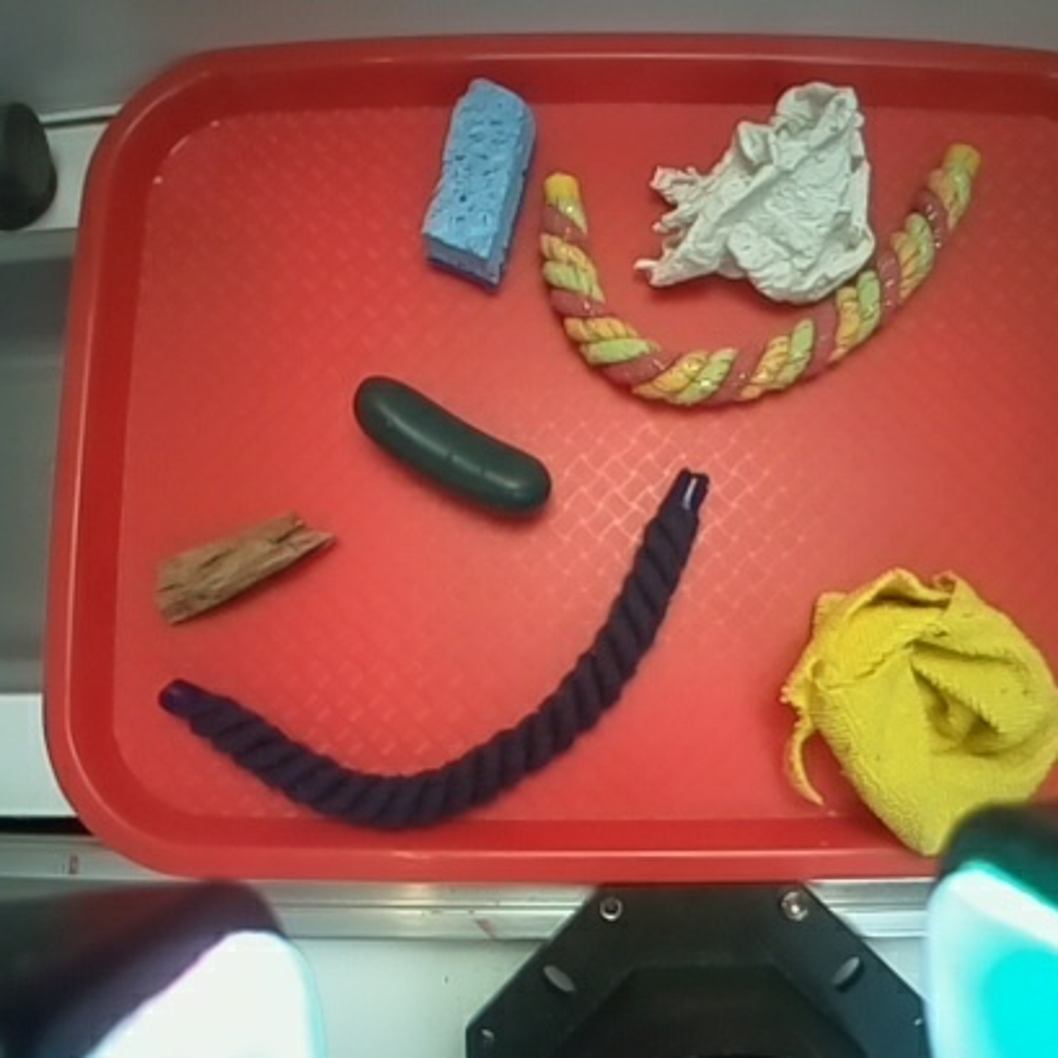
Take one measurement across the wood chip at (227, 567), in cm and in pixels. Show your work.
Physical span ~ 6.1 cm
Opposite edges: (157, 598), (316, 530)
Span in pixels = sqrt((316 - 157)**2 + (598 - 530)**2) = 173 px
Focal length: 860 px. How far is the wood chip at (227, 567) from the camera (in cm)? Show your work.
Depth = focal length * physical span / span in pixels = 860 * 6.1 / 173 = 30.3 cm
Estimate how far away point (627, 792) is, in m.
0.297
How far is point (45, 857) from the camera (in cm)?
30.0
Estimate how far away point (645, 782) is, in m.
0.298
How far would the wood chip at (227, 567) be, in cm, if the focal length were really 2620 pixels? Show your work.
Depth = focal length * physical span / span in pixels = 2620 * 6.1 / 173 = 92.4 cm
